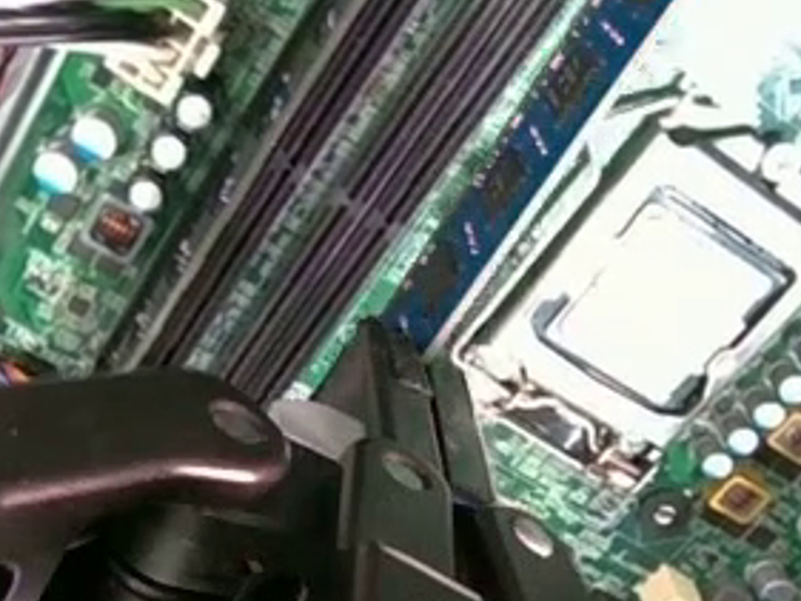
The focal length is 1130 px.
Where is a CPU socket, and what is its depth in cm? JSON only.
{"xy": [685, 266], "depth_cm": 21.4}
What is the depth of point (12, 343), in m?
0.23
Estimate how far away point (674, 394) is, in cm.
22.9
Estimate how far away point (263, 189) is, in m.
0.21
